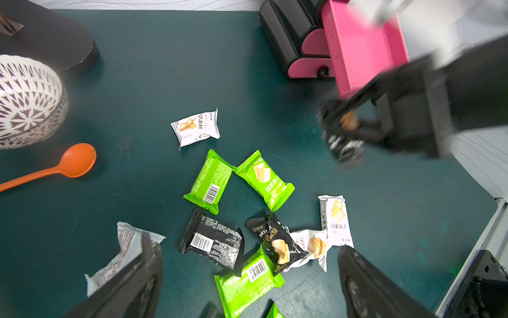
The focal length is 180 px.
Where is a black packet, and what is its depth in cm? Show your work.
Position in the image: (212, 240)
Edge pixels: (186, 228), (243, 252)
Span in pixels = √((243 − 186)² + (252 − 228)²) = 62 px
True span ≈ 7.9 cm
Depth = focal length × true span ÷ span in pixels = 180 × 7.9 ÷ 62 = 22.9 cm
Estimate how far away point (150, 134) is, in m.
0.278
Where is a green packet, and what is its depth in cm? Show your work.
Position in the image: (254, 170)
Edge pixels: (246, 160), (285, 201)
Span in pixels = √((285 − 246)² + (201 − 160)²) = 57 px
True span ≈ 8.7 cm
Depth = focal length × true span ÷ span in pixels = 180 × 8.7 ÷ 57 = 27.5 cm
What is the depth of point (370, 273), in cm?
7.5
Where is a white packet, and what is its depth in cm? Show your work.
Position in the image: (196, 127)
Edge pixels: (176, 135), (216, 123)
Span in pixels = √((216 − 176)² + (135 − 123)²) = 42 px
True span ≈ 6.5 cm
Depth = focal length × true span ÷ span in pixels = 180 × 6.5 ÷ 42 = 27.9 cm
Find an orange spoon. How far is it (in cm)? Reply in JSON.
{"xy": [78, 158], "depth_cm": 22.4}
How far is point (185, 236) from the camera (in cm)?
22.7
